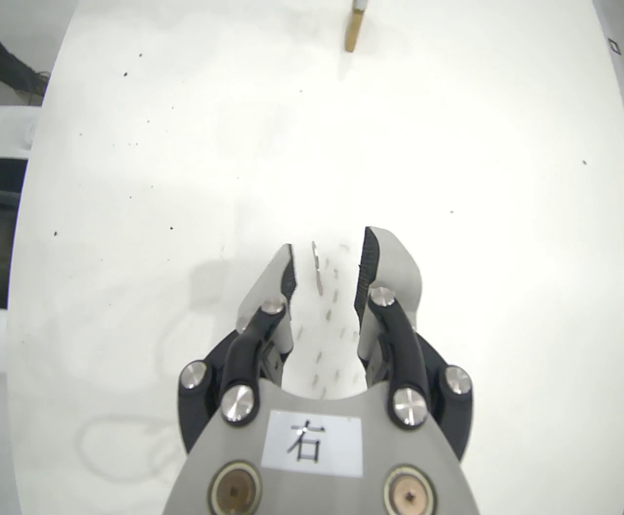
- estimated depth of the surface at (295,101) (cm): 17.6
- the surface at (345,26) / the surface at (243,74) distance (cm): 9.8
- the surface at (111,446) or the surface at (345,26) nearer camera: surface at (111,446)
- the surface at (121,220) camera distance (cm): 16.2
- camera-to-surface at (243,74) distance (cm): 17.7
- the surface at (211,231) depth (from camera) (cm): 16.4
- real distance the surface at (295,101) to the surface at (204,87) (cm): 7.3
